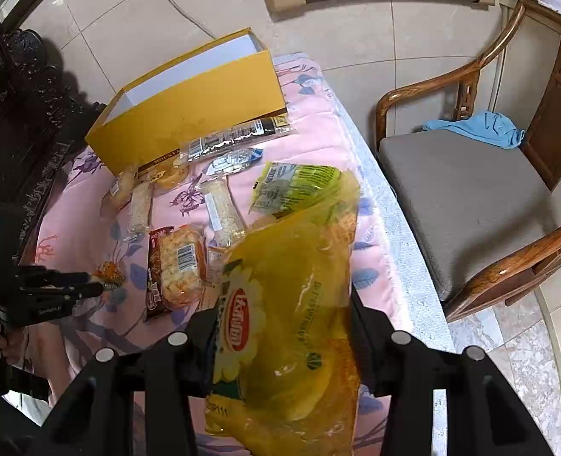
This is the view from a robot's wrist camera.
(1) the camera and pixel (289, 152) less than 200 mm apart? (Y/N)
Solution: N
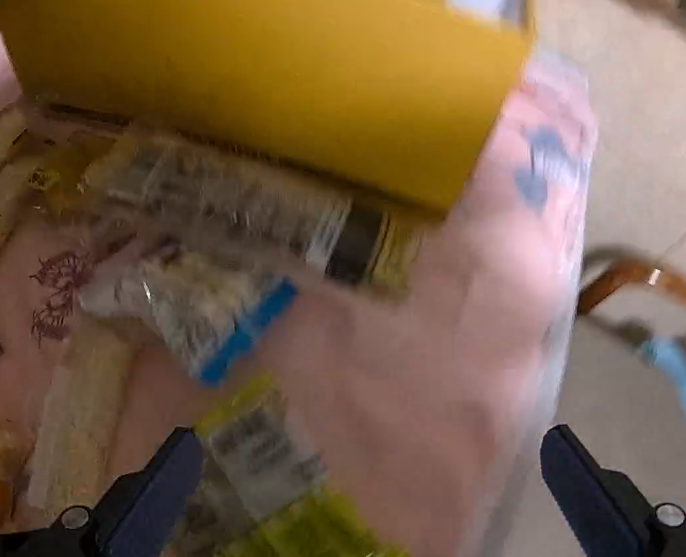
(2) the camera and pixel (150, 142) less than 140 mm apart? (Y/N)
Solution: N
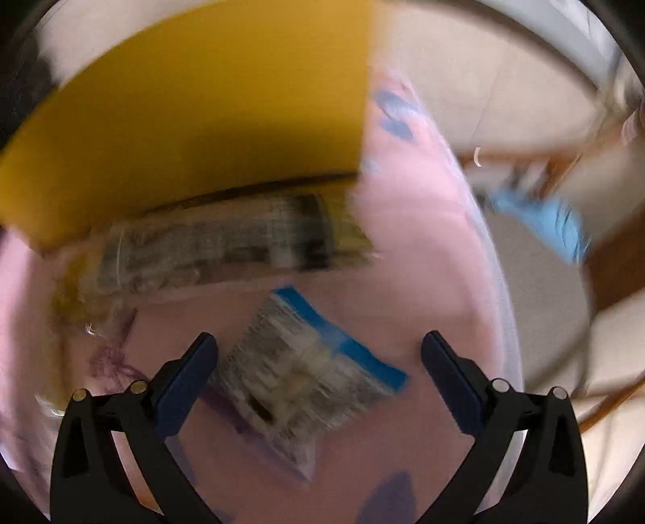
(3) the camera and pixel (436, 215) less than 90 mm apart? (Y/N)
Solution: N
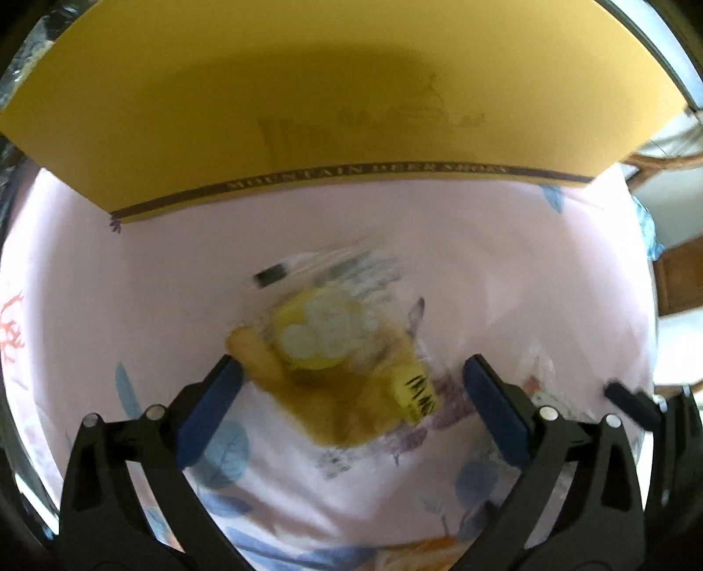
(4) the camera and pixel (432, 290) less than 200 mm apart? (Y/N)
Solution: Y
